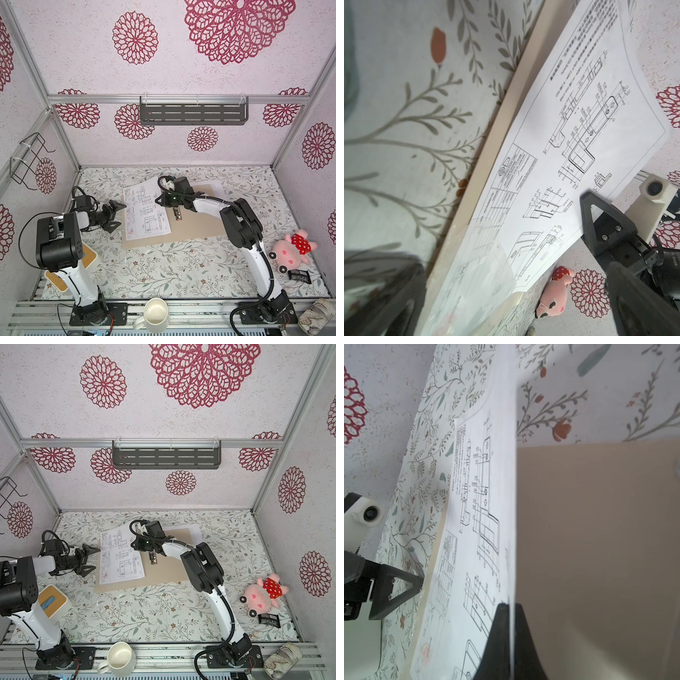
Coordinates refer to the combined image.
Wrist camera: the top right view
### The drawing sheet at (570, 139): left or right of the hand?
right

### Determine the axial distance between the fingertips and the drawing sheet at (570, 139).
106 mm

